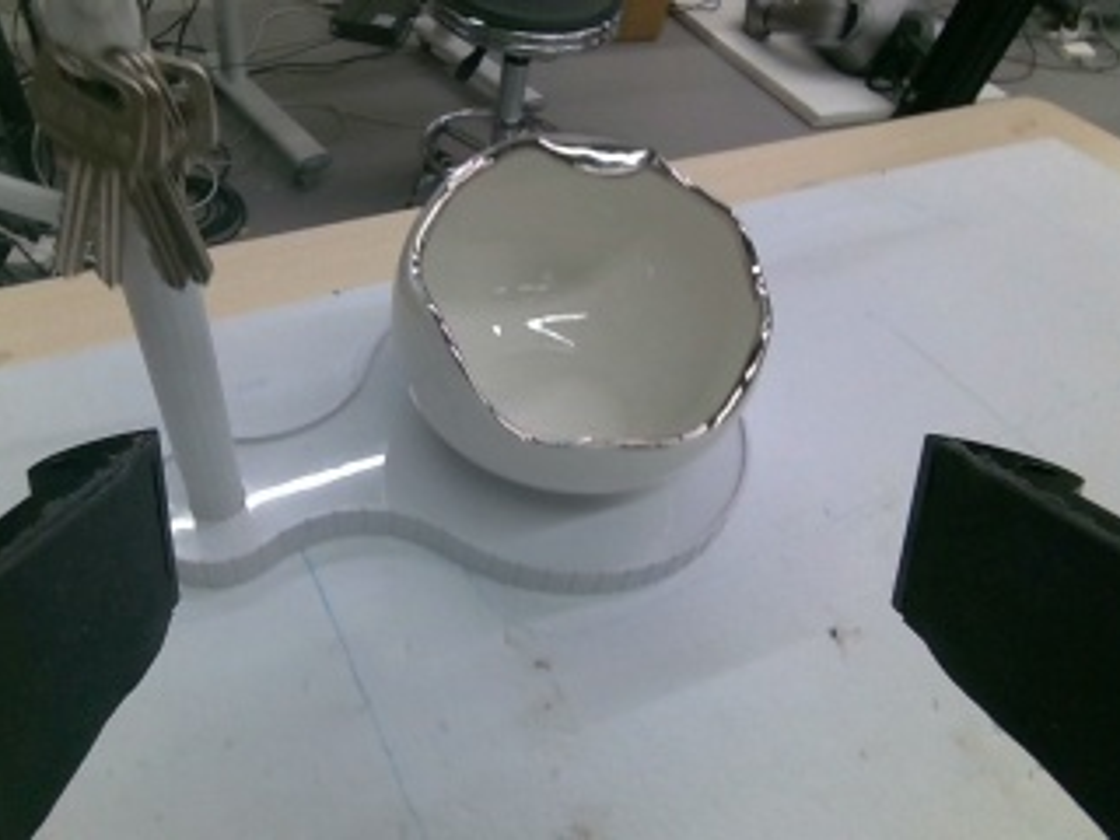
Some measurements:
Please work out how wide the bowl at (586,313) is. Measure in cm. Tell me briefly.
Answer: The width across the bowl at (586,313) works out to 13.0cm.
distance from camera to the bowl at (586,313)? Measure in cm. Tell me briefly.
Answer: The z-distance from the camera to the bowl at (586,313) is 32.9cm.
